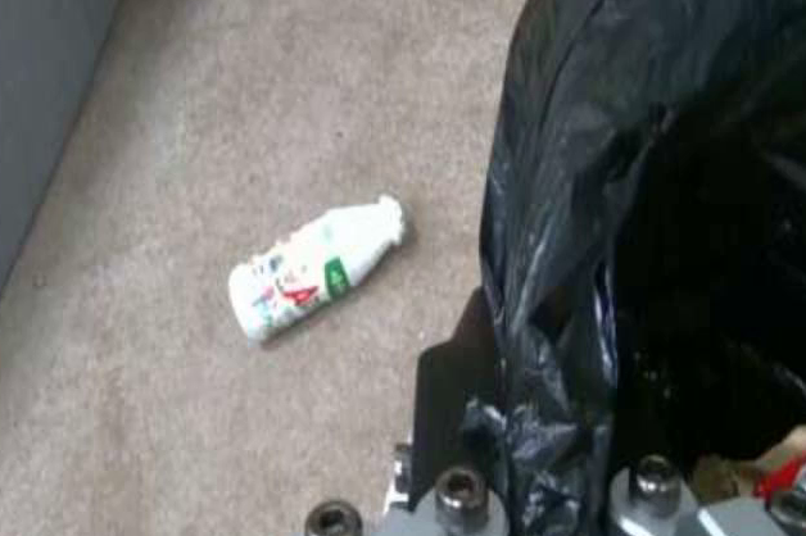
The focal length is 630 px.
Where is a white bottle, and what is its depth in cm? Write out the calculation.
Pixel: (324, 262)
Edges: (234, 312), (402, 213)
Size in the image = √((402 - 234)² + (312 - 213)²) = 195 px
True size ≈ 14.5 cm
Depth = focal length · true size / size in the image = 630 · 14.5 / 195 = 46.8 cm
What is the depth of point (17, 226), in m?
0.616
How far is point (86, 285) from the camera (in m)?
0.593
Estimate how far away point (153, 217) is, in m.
0.616
